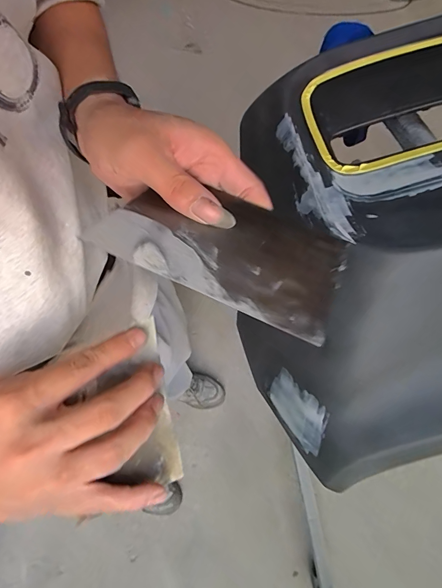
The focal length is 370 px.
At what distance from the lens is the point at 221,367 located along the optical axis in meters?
1.353

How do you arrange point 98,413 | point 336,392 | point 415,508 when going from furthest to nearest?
point 415,508 > point 336,392 > point 98,413

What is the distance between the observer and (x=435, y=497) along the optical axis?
1.168 m

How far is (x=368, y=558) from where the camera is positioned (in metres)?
1.110

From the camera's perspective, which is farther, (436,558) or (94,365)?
(436,558)

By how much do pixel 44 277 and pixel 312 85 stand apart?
1.195 ft

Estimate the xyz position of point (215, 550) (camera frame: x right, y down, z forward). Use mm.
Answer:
(-15, 679, 1088)

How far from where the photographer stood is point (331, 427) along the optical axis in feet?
1.151

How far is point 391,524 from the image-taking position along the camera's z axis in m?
1.154

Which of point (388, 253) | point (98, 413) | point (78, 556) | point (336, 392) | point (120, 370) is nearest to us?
point (98, 413)

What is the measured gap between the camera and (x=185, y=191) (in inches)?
8.48

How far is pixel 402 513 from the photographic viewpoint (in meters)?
1.166

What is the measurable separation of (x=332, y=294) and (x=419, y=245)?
133 mm

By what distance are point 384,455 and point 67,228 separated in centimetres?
31.8

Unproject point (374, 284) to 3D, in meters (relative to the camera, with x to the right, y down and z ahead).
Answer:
(0.133, -0.010, 0.323)

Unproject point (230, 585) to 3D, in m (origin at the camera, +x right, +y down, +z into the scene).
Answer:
(0.025, 0.736, 1.048)

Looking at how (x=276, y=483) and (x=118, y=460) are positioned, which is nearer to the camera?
(x=118, y=460)

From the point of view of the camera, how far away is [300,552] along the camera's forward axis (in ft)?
3.560

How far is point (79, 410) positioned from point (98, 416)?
0.038ft

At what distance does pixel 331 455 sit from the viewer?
35.1 cm

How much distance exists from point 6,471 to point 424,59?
0.553 meters

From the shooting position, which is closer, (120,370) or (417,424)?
(120,370)

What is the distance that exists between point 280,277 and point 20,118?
199 millimetres
